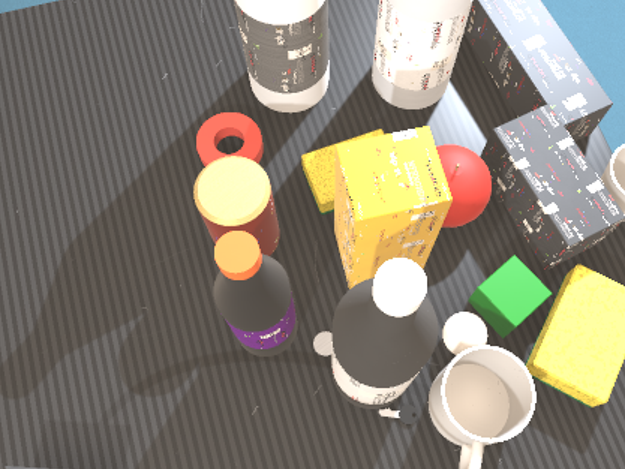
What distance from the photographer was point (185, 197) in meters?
0.73

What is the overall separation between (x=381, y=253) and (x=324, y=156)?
0.491 feet

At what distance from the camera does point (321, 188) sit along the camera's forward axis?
2.270 ft

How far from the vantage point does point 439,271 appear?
0.69 metres

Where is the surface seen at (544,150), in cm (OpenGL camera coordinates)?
(22.9, 8.3, -65.3)

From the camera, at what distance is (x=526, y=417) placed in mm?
563

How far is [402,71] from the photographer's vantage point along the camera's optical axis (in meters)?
0.69

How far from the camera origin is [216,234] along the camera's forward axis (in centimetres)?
62.5

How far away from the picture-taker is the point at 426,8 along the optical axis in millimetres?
595

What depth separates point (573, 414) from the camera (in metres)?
0.64

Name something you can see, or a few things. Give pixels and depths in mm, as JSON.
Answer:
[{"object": "block", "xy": [508, 295], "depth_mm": 631}, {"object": "box", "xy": [549, 186], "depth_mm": 640}]

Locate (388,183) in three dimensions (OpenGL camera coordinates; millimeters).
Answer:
(59, 39, -519)
